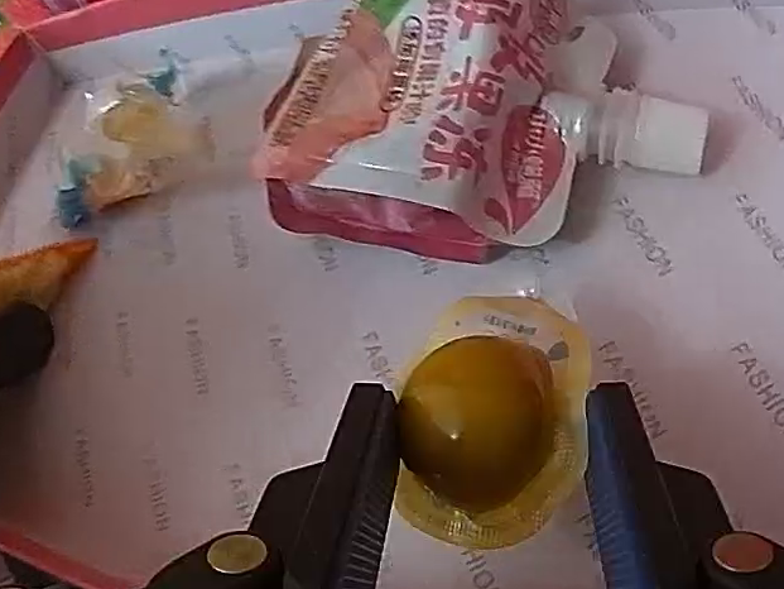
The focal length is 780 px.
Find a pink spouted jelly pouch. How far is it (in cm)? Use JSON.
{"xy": [462, 96], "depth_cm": 16.3}
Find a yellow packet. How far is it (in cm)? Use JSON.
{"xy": [539, 325], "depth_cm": 13.8}
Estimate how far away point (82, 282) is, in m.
0.210
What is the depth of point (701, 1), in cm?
19.9
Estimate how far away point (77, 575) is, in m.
0.126
